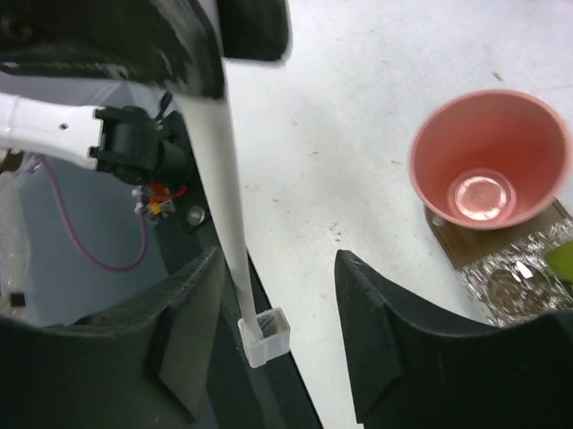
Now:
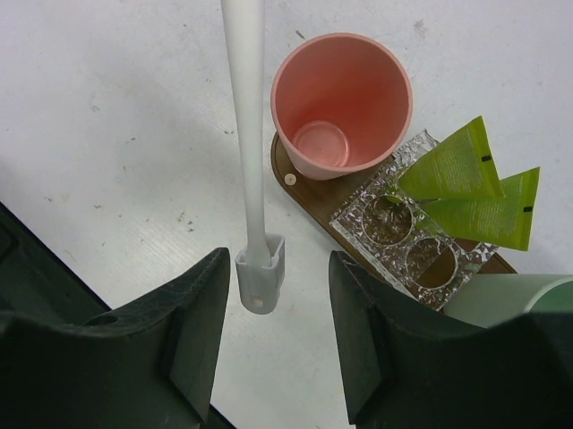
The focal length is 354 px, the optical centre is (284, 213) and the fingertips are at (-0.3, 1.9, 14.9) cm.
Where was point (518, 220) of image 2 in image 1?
out of view
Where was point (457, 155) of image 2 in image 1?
out of view
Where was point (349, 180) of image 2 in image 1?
[504, 233]
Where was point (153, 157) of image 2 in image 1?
[325, 171]
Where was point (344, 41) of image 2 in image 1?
[499, 98]
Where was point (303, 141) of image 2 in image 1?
[457, 190]
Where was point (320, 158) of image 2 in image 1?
[474, 209]
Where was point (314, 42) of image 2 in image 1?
[462, 99]
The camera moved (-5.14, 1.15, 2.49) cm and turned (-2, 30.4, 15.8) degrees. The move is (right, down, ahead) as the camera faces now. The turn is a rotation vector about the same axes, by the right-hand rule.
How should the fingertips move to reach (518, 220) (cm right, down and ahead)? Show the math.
In image 1: out of view, so can't triangulate
Depth ≈ 19.3 cm
Right of the camera ≈ 13.0 cm
Down from the camera ≈ 0.4 cm
From the fingertips = (right, down, depth) - fingertips = (13.0, 0.4, 19.3) - (-0.3, 1.9, 14.9) = (13.3, -1.5, 4.4) cm
Is that point where the fingertips would close? no
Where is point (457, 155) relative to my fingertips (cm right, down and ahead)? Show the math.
In image 1: out of view, so can't triangulate
Depth ≈ 21.1 cm
Right of the camera = (x - centre x) × depth / focal length = (457 - 284) × 21.1 / 354 = 10.3 cm
Down from the camera = (y - centre y) × depth / focal length = (155 - 213) × 21.1 / 354 = -3.5 cm
From the fingertips = (right, down, depth) - fingertips = (10.3, -3.5, 21.1) - (-0.3, 1.9, 14.9) = (10.6, -5.4, 6.2) cm
Is that point where the fingertips would close? no
